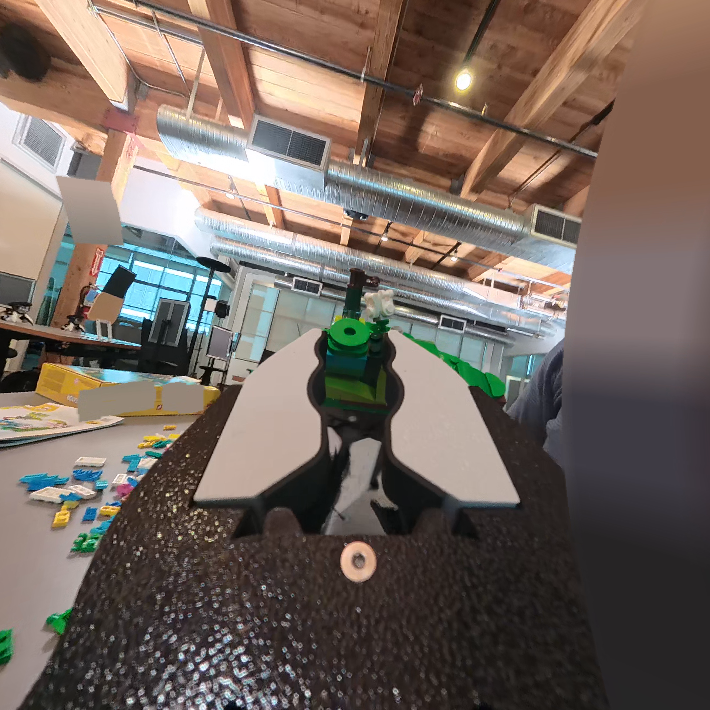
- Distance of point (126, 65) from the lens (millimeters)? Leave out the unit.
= 2925
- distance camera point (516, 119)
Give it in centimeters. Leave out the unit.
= 242.2
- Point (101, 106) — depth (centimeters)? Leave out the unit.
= 312.3
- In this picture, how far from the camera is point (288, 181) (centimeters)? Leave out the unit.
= 288.2
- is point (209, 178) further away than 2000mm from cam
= yes
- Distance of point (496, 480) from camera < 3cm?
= no
